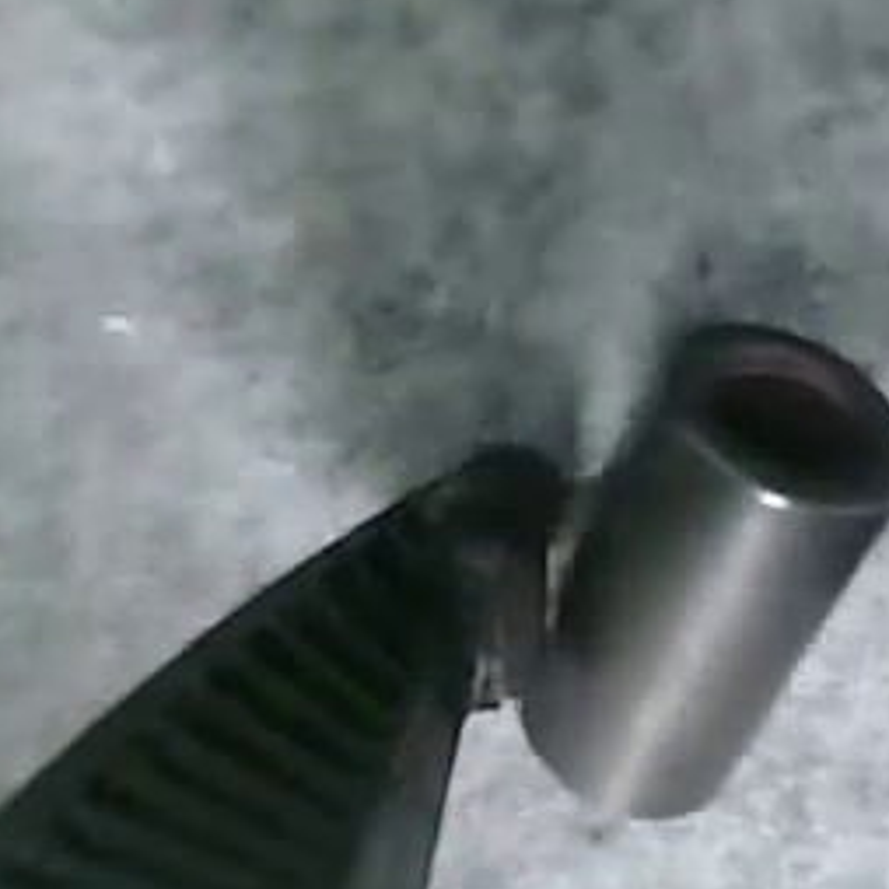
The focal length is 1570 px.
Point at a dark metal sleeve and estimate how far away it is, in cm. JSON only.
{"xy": [757, 477], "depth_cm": 9.6}
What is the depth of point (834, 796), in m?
0.15
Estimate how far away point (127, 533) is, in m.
0.12
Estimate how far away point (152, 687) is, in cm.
9.8
